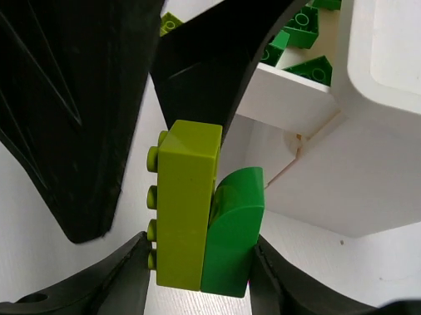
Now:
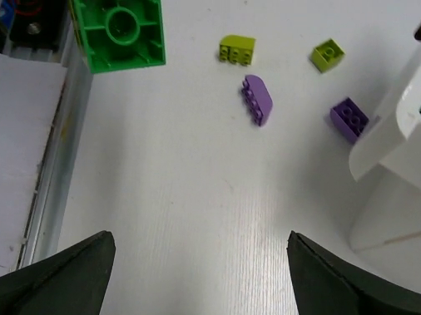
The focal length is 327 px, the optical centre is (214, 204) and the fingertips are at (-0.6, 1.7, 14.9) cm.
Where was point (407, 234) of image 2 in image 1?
[281, 170]
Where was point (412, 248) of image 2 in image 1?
[289, 181]
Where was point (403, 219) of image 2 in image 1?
[274, 157]
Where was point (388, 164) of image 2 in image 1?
[246, 113]
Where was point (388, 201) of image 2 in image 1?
[261, 147]
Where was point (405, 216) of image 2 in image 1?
[275, 155]
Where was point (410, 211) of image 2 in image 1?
[277, 149]
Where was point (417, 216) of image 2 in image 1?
[283, 151]
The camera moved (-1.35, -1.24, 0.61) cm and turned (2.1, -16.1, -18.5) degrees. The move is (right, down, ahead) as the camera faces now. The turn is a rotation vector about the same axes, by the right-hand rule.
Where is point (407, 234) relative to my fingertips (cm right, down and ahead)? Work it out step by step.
Match in image 1: (281, 170)
Lens distortion: small, but the point shifts too little to triangulate reliably
Estimated depth ≈ 28.9 cm
Right of the camera ≈ 17.3 cm
Down from the camera ≈ 2.7 cm
Offset = (right, down, depth) − fingertips = (17.3, 2.7, 28.9) − (-0.6, 1.7, 14.9) = (17.9, 1.0, 14.0) cm
Between the fingers? no
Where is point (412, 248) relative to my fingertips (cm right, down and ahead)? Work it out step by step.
Match in image 1: (289, 181)
Lens distortion: small, but the point shifts too little to triangulate reliably
Estimated depth ≈ 30.0 cm
Right of the camera ≈ 18.4 cm
Down from the camera ≈ 4.1 cm
Offset = (right, down, depth) − fingertips = (18.4, 4.1, 30.0) − (-0.6, 1.7, 14.9) = (19.0, 2.4, 15.1) cm
Between the fingers? no
